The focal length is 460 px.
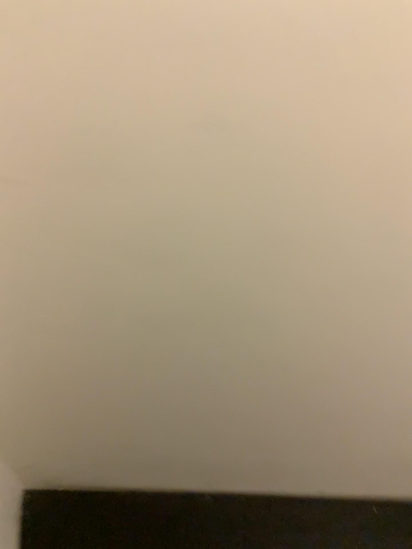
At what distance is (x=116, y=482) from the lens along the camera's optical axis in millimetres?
1282

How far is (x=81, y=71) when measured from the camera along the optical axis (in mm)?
598

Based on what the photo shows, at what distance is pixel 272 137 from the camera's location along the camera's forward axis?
0.63 metres

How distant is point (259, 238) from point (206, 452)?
2.16ft

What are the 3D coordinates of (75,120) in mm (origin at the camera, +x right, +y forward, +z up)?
(-180, 641, 206)

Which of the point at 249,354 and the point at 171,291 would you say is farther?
the point at 249,354

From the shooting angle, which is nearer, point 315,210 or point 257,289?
point 315,210

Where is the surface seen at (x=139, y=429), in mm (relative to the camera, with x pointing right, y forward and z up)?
(-157, 1108, -385)

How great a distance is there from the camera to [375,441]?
1061 millimetres

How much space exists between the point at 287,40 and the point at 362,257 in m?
0.35

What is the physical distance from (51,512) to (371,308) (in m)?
1.03

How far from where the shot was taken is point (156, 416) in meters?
1.07

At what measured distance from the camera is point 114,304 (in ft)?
2.81

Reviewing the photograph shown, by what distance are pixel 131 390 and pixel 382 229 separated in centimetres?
63

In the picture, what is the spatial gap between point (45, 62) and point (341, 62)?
1.23 ft

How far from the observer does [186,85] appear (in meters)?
0.60

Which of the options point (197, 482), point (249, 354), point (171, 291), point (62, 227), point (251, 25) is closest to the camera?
point (251, 25)

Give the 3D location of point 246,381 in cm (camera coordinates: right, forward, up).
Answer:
(9, 96, -24)

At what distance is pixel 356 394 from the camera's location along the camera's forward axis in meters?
0.96

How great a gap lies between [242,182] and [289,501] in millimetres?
926

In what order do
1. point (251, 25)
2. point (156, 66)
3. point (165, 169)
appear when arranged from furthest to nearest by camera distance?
point (165, 169)
point (156, 66)
point (251, 25)

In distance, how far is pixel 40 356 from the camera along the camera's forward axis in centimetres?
97

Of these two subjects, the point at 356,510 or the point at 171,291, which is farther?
the point at 356,510
